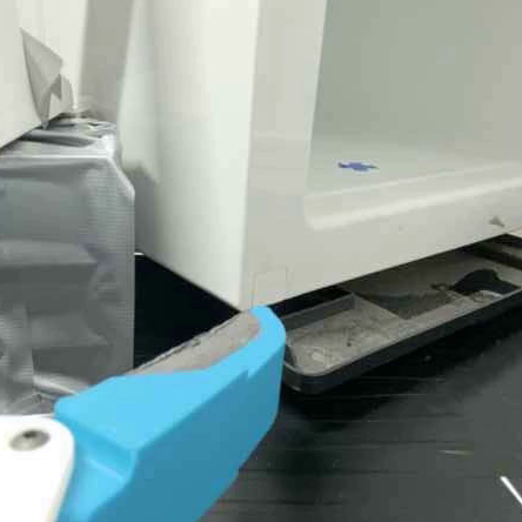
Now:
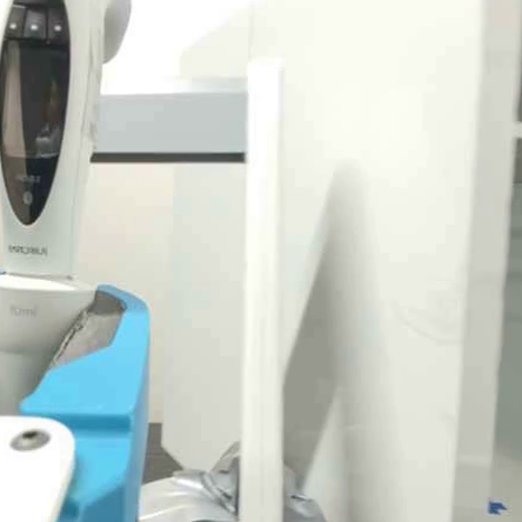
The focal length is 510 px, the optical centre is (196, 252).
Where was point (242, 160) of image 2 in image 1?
out of view
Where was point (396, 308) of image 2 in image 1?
out of view
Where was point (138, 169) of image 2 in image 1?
out of view
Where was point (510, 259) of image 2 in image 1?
out of view
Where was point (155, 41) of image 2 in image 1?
out of view
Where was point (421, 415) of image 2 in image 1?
out of view
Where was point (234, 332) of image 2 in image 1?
out of view
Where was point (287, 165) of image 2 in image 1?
out of view
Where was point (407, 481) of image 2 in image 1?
[209, 37]
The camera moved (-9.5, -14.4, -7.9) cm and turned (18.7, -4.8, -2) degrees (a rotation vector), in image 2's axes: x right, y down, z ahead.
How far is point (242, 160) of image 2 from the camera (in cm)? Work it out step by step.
Same point in image 1: out of view, so can't triangulate
Estimated depth ≈ 31.3 cm
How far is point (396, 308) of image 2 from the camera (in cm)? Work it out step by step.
Same point in image 1: out of view, so can't triangulate
Estimated depth ≈ 30.0 cm
